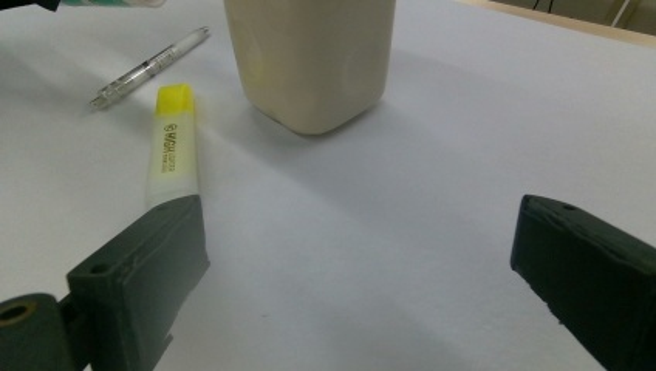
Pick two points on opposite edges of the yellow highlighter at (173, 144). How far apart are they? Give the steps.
Physical span: about 2.4 cm
Edges: (151, 146), (195, 144)
Span in the image = sqrt((195 - 151)^2 + (146 - 144)^2) = 44 px
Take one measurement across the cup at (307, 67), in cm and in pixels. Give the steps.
Physical span: about 9.4 cm
Edges: (237, 67), (387, 67)
Span in the image = 387 - 237 = 150 px
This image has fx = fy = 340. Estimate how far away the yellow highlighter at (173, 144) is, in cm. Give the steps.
Distance = focal length * physical span / span in the image = 340 * 2.4 / 44 = 18.5 cm
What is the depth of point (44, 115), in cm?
24.0
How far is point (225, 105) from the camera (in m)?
0.243
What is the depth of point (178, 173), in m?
0.172
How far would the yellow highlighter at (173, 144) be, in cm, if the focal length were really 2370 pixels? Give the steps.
Distance = focal length * physical span / span in the image = 2370 * 2.4 / 44 = 129.3 cm
